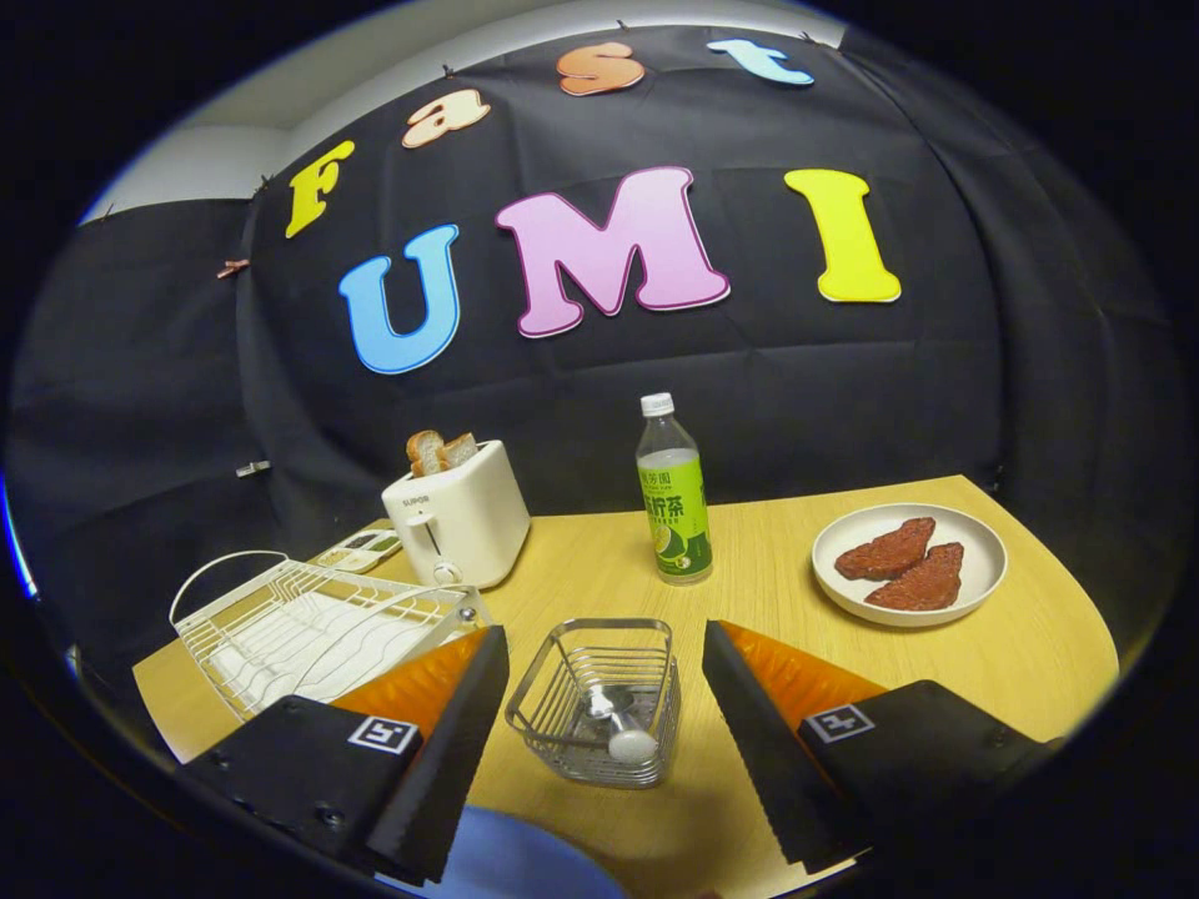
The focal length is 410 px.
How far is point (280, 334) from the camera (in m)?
0.75
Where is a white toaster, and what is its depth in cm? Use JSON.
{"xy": [457, 518], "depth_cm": 42.2}
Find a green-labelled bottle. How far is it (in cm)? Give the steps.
Location: (673, 495)
Edge pixels: (642, 494), (704, 482)
Size in the image = √((704 − 642)² + (494 − 482)²) = 63 px
Real size ≈ 5.7 cm
Distance from the camera = focal length × real size ÷ size in the image = 410 × 5.7 ÷ 63 = 37.1 cm
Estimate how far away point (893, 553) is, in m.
0.30
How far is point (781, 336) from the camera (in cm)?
54.4
